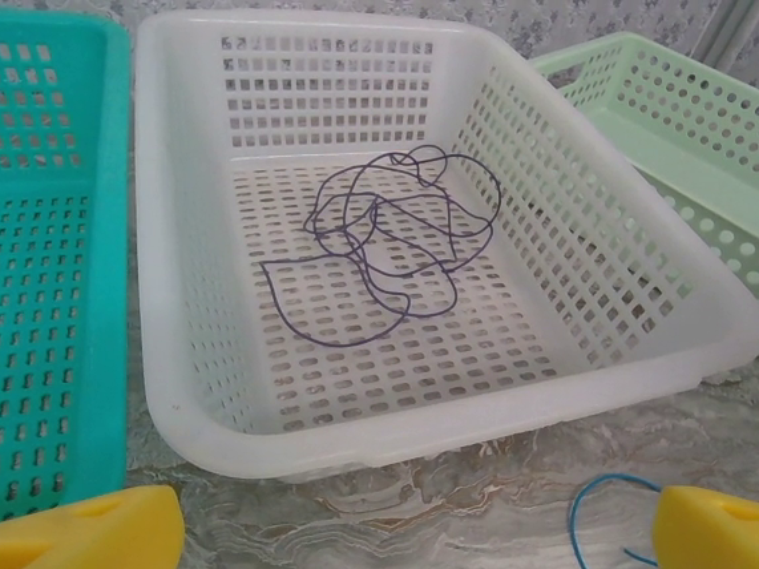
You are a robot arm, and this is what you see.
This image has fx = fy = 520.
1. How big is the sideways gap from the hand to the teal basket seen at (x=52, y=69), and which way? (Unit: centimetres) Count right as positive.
-23.1
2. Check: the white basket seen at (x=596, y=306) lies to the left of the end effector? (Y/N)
N
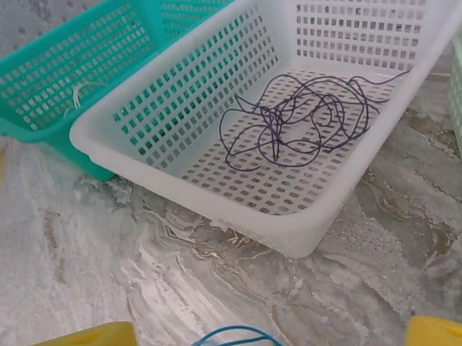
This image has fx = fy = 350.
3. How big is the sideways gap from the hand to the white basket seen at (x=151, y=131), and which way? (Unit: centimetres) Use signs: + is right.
-12.2
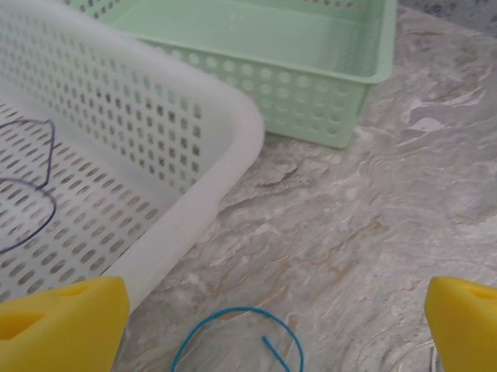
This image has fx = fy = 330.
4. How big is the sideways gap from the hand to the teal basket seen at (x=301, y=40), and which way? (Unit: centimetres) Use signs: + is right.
3.2
